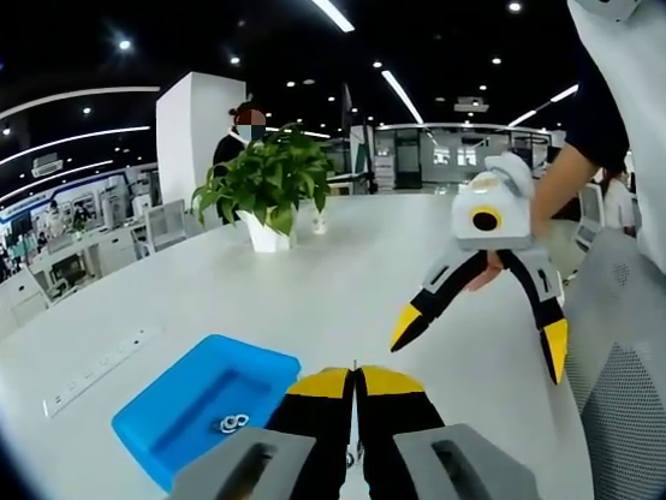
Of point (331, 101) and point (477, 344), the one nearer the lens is point (477, 344).
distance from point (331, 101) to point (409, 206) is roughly four hundred thirty-one centimetres
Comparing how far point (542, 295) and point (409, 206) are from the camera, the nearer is point (542, 295).
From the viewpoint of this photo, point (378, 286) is forty-four centimetres away.
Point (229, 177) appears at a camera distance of fifty-eight centimetres.
